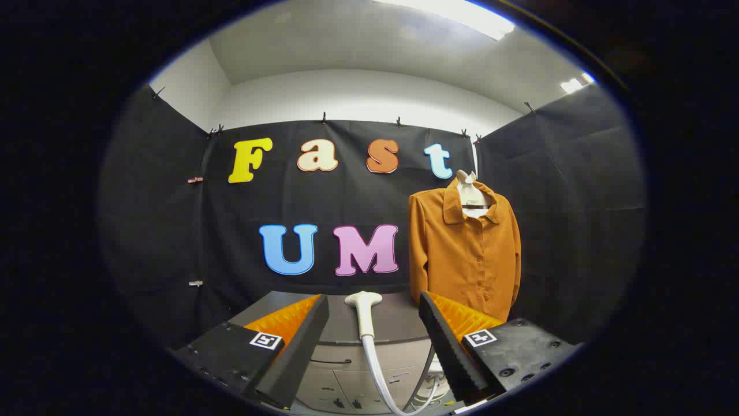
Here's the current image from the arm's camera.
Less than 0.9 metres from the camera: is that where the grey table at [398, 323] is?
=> Yes.
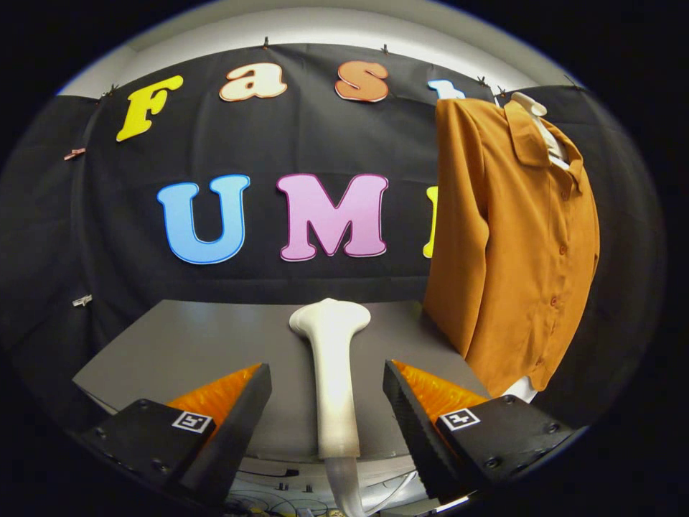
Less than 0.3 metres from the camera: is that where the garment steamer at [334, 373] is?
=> Yes.
